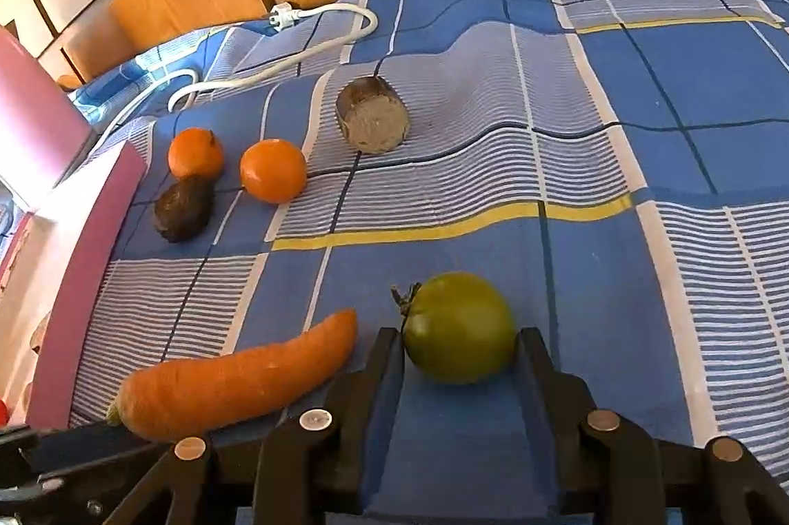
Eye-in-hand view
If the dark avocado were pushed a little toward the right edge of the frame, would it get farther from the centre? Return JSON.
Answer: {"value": "no"}
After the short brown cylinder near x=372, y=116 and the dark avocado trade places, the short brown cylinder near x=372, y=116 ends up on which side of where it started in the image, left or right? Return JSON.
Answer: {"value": "left"}
